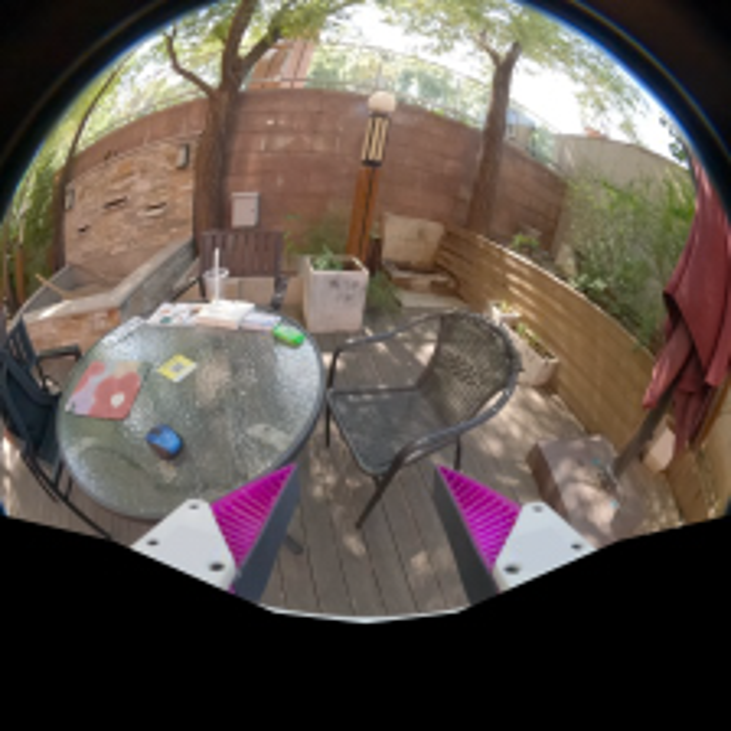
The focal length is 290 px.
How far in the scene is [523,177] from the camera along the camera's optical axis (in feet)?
10.860

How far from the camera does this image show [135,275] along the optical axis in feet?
5.609

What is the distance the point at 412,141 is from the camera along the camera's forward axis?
111.44 inches

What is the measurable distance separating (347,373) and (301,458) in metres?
0.716

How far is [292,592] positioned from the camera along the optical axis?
0.760 metres

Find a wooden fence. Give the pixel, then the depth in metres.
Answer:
[589, 344], 1.702 metres

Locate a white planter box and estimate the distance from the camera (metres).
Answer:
(331, 292), 2.035 metres

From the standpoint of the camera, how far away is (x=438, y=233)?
3.539 metres

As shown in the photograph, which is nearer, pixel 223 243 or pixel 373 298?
pixel 223 243

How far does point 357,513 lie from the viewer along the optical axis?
1087mm

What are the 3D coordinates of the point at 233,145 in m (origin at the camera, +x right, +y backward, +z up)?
(-1.602, -2.356, 2.650)

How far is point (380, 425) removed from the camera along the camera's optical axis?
1.012 meters

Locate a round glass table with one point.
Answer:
(230, 419)

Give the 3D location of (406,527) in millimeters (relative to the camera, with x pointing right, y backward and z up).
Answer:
(170, -1057, -684)

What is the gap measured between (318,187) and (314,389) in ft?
10.921

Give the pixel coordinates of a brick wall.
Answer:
[311,164]

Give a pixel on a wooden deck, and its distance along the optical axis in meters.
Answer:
[367, 556], 0.934 meters

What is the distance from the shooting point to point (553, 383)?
2.108 m

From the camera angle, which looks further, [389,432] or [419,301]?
[419,301]

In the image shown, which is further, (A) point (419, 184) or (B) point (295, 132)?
(A) point (419, 184)

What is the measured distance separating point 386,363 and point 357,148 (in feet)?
9.249

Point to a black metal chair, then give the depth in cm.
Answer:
(429,386), 118.8 cm

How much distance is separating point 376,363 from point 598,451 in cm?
169.4
